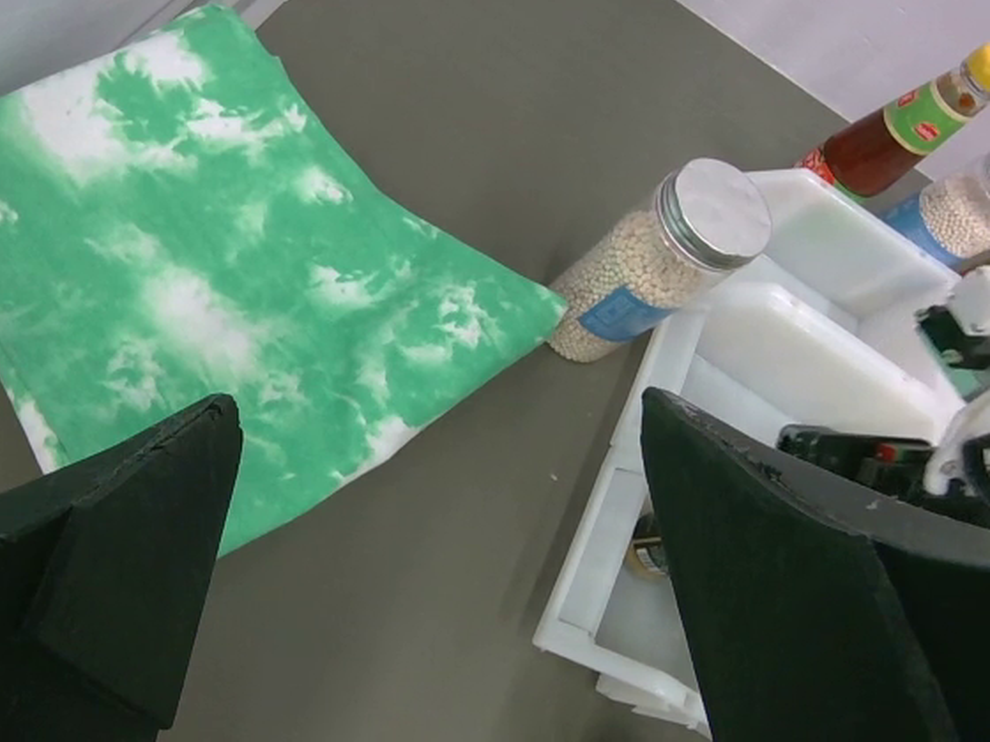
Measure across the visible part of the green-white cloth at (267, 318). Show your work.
True span ~ 26.2 cm
Edges: (127, 48), (351, 479)
Apparent span = sqrt((351 - 127)**2 + (479 - 48)**2) = 486 px
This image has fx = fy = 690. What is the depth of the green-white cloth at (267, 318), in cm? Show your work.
Depth = focal length * true span / apparent span = 690 * 26.2 / 486 = 37.2 cm
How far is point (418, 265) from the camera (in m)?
0.40
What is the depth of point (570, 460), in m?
0.42
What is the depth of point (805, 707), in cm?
8.2
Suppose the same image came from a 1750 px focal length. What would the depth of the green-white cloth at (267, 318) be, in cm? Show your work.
Depth = focal length * true span / apparent span = 1750 * 26.2 / 486 = 94.3 cm
